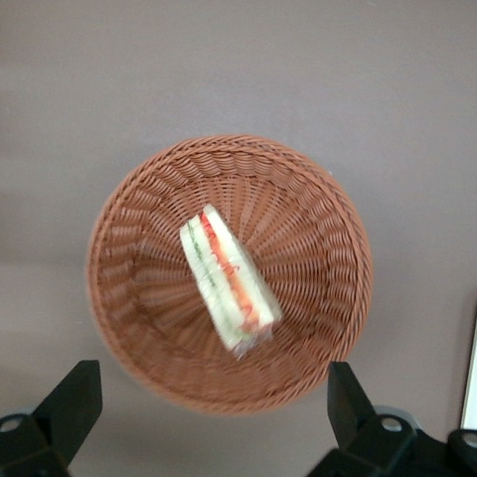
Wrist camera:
Which way should a virtual pan shift the view, right or left, so that the round reddish-brown wicker basket at pixel (322, 228) drifts toward the centre?
Answer: right
Which side should I shove the round reddish-brown wicker basket at pixel (322, 228) from, left or right, so it slides out of the frame across the closer side edge?
Answer: left
